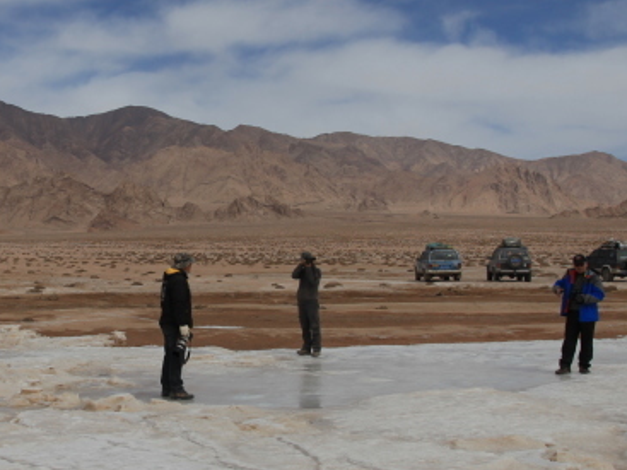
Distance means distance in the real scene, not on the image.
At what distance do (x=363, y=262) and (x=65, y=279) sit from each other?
66.3ft

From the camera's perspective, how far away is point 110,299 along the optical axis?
2942cm

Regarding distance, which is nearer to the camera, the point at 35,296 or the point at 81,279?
the point at 35,296

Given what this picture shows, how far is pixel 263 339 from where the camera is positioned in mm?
18683

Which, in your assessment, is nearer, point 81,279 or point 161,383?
point 161,383

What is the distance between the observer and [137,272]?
152 ft

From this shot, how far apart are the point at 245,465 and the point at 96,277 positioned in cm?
3490

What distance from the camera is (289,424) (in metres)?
9.51

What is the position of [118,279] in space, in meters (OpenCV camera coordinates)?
(-7.66, 1.79, 40.82)

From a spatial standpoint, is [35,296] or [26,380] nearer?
[26,380]

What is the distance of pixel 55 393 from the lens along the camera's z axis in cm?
1083

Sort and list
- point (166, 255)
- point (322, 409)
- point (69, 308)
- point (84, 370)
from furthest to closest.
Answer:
1. point (166, 255)
2. point (69, 308)
3. point (84, 370)
4. point (322, 409)

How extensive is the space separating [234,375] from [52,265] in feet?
129

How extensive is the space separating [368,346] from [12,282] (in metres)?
23.1

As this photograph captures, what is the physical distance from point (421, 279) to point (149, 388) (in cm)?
2782

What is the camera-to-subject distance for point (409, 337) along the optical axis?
752 inches

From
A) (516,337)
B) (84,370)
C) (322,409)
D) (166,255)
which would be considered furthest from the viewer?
(166,255)

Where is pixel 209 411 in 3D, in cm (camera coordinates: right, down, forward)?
(-102, 171, 1017)

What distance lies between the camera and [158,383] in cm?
1225

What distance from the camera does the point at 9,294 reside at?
3122cm

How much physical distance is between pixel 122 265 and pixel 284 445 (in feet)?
147

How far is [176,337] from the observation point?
430 inches

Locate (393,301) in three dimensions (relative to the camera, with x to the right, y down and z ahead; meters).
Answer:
(2.03, 1.81, 29.26)
